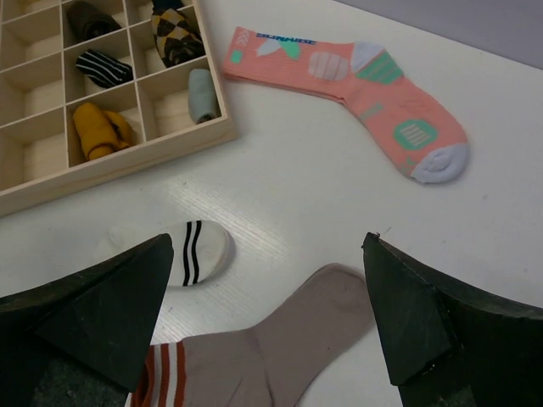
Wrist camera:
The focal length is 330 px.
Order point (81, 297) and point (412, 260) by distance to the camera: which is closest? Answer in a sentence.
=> Point (81, 297) is closest.
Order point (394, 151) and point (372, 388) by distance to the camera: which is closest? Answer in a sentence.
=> Point (372, 388) is closest.
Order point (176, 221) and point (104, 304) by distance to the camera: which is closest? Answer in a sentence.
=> Point (104, 304) is closest.
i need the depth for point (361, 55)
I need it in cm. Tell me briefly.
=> 46.0 centimeters from the camera.
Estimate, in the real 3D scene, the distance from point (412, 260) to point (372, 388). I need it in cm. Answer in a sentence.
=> They're about 29.1 centimeters apart.
